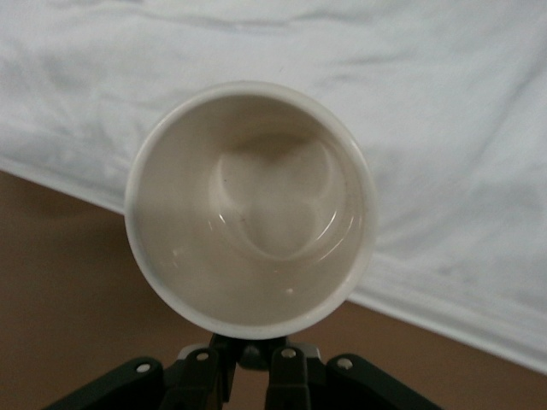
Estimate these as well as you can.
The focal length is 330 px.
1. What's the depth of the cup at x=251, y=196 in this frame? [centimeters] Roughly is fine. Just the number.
19
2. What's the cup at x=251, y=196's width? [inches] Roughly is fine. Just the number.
4
